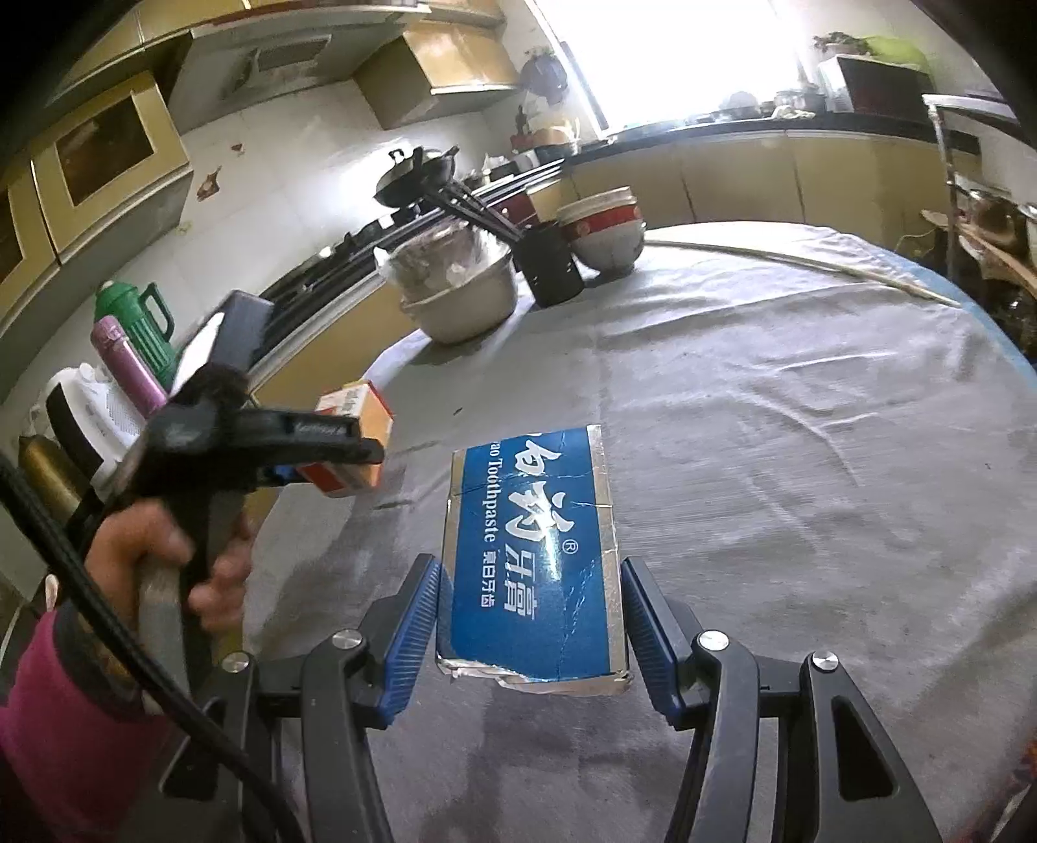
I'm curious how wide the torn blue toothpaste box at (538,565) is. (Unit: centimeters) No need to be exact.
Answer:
5 centimeters, roughly.
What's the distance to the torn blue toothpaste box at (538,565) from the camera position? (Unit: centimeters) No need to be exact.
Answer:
Approximately 11 centimeters.
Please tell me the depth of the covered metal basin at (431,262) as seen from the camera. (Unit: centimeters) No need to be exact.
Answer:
45 centimeters or so.
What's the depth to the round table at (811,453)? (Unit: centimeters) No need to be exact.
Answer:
About 19 centimeters from the camera.
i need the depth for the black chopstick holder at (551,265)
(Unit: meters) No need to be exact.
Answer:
Roughly 0.47 meters.
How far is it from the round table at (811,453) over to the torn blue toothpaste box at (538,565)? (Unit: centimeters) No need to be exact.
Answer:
It comes to 19 centimeters.
